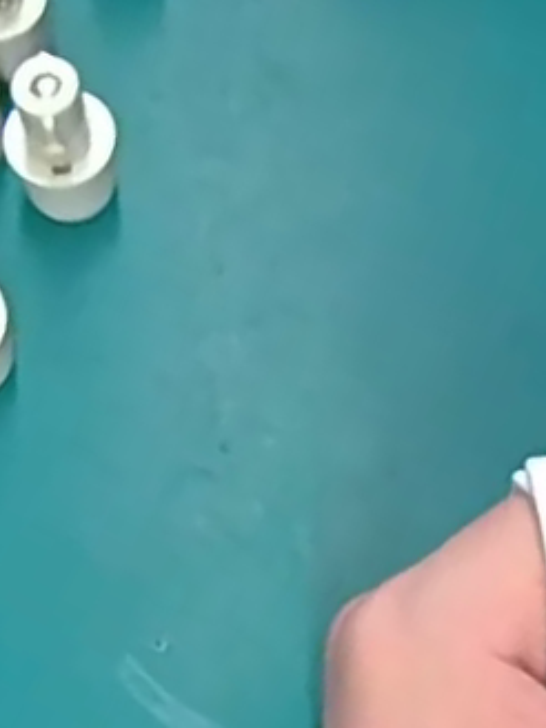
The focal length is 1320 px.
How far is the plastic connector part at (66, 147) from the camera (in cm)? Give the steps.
Endpoints: (59, 57), (60, 222)
Real size ≈ 3.6 cm
Size in the image = √((60 - 59)² + (222 - 57)²) = 165 px
Depth = focal length · real size / size in the image = 1320 · 3.6 / 165 = 28.8 cm
